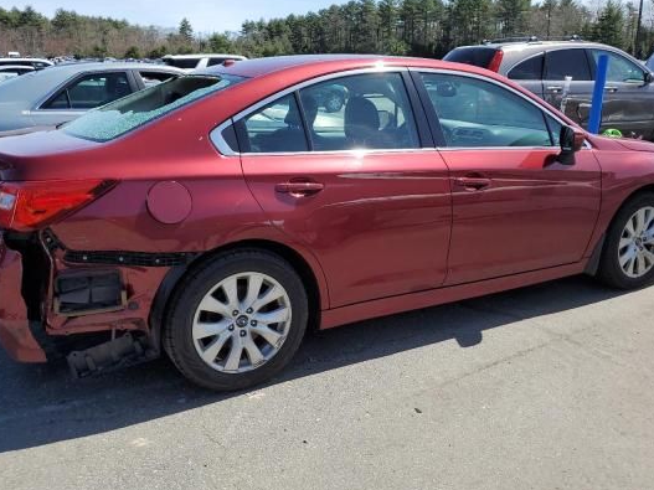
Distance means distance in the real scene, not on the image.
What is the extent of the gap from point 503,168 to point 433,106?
22.1 inches

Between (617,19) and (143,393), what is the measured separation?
70177 mm

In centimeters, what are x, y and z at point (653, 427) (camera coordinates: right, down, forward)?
(151, 85, 306)

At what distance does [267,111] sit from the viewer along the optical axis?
3307 millimetres

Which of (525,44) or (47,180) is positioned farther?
(525,44)

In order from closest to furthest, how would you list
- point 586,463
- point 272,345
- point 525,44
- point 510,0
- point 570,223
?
point 586,463, point 272,345, point 570,223, point 525,44, point 510,0

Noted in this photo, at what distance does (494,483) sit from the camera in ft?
8.69

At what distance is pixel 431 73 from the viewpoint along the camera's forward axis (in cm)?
385

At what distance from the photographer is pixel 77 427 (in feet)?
9.82

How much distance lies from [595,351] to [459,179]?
1276 millimetres

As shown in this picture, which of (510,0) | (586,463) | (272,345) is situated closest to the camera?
(586,463)

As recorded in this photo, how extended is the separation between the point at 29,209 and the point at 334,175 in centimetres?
144

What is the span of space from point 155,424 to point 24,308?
2.61 feet

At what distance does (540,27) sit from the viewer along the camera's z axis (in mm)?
76531

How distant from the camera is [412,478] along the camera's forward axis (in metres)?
2.68

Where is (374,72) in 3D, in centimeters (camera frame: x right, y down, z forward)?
(27, -98, 369)

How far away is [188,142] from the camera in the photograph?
308 centimetres

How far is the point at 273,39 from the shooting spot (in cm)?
6909

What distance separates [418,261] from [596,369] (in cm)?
113

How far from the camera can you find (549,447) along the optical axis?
2892 millimetres

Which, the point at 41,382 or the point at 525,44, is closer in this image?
the point at 41,382

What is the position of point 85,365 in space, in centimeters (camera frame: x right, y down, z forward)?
(-116, 57, 313)
